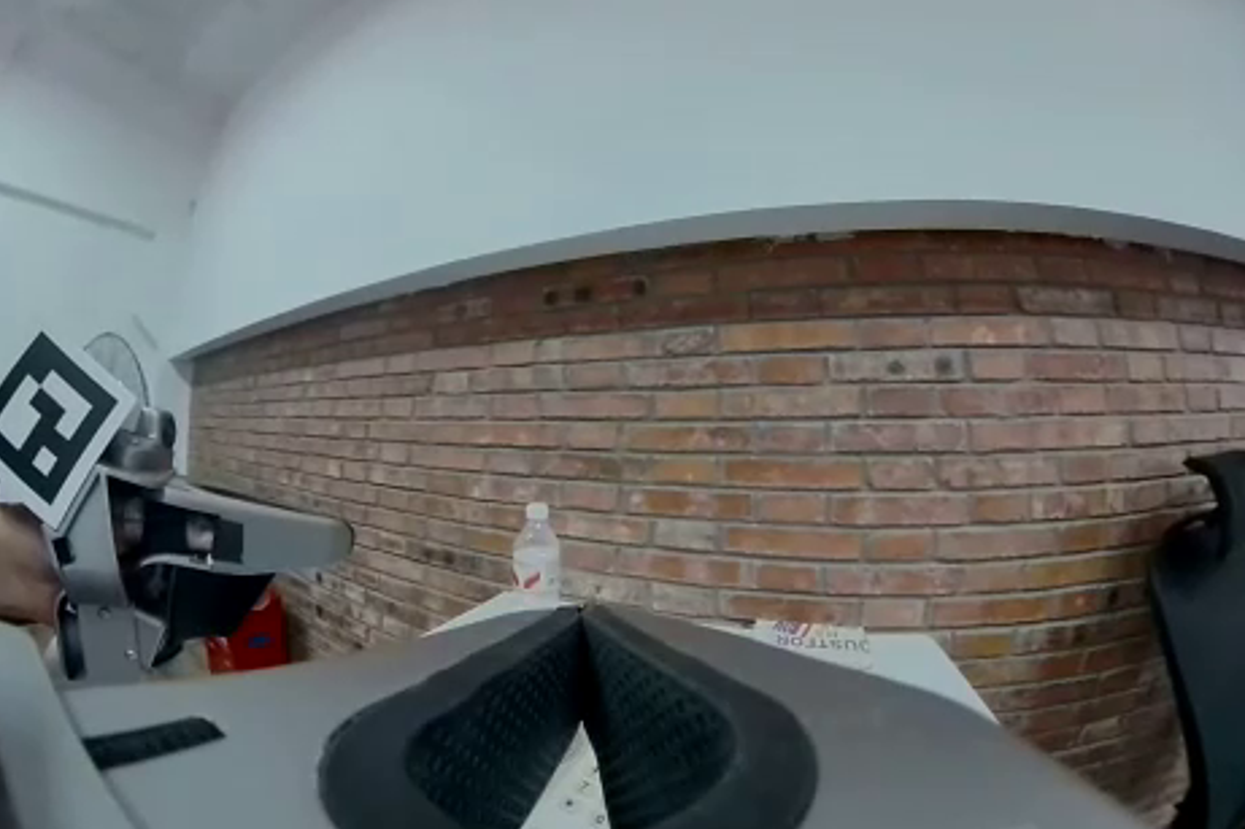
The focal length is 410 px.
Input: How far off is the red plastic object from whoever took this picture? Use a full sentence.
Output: The red plastic object appears at a camera distance of 102.8 cm.
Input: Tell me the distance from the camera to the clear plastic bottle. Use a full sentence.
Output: The clear plastic bottle lies at roughly 57.7 cm from the camera.
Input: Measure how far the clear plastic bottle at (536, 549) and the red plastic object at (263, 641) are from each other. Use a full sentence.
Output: Measured in 3D, the distance from the clear plastic bottle at (536, 549) to the red plastic object at (263, 641) is 121.4 cm.
